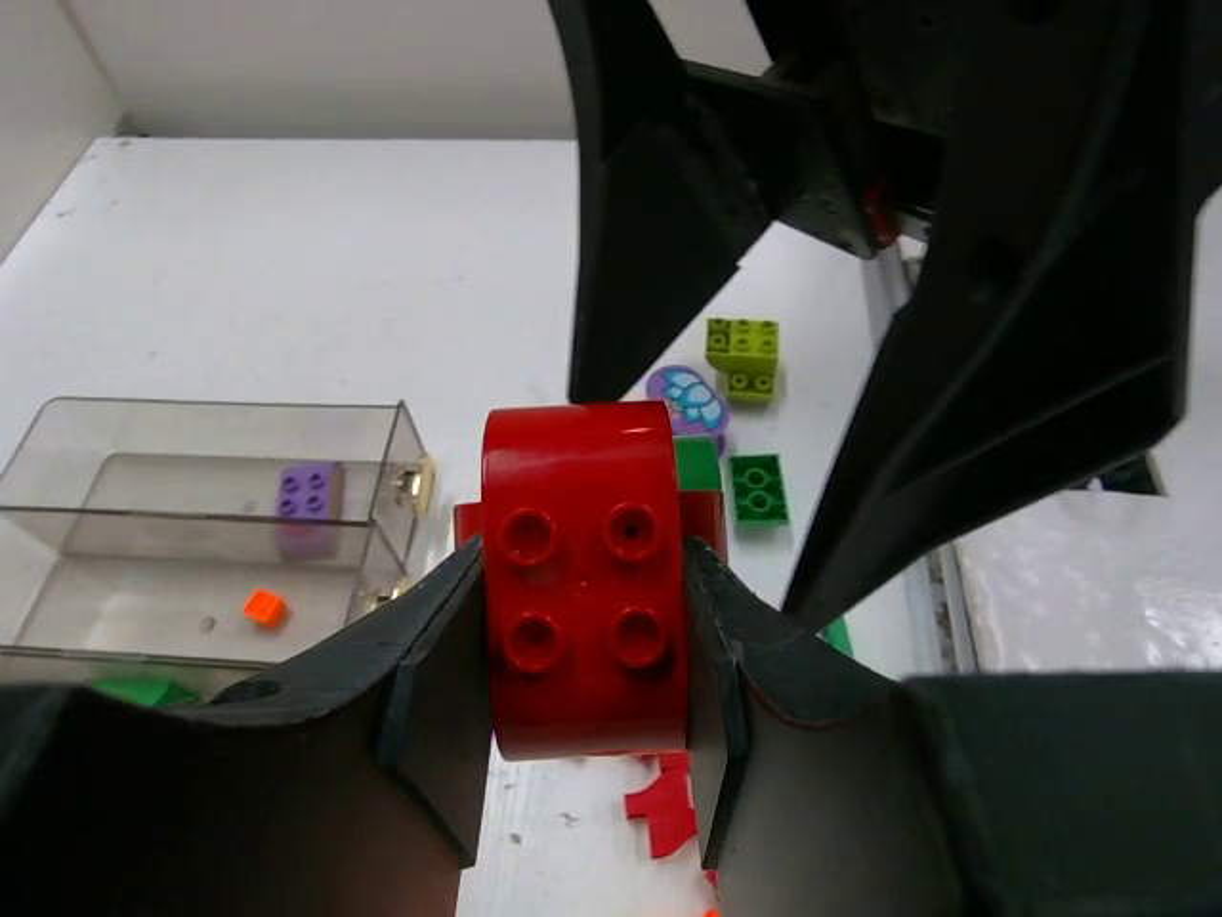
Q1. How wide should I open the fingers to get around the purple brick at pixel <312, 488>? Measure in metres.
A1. 0.036 metres

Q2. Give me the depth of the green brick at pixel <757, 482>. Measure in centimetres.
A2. 45.5 centimetres

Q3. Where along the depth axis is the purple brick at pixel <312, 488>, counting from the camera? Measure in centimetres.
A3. 45.4 centimetres

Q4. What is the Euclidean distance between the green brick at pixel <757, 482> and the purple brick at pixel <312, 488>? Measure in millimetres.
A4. 271 millimetres

